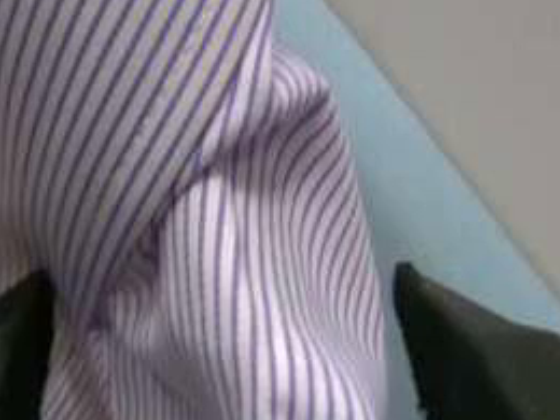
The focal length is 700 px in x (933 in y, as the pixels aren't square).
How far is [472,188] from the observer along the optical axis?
0.762 m

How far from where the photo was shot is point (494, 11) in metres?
0.723

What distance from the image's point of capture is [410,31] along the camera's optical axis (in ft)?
2.581

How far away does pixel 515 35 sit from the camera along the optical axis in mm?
714

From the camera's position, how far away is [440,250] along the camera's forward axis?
0.709m

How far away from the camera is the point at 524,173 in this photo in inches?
28.45

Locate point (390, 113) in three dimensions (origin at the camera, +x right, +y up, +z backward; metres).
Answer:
(0.113, 0.074, -0.787)

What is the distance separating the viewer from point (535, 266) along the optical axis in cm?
72.7

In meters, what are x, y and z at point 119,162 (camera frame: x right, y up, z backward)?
(-0.028, 0.006, -0.123)

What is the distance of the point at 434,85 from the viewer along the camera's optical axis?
77.7 cm

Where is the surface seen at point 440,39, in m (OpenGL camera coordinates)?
(0.157, 0.126, -0.765)

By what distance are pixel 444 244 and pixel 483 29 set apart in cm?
15.9

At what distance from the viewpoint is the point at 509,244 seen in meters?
0.733
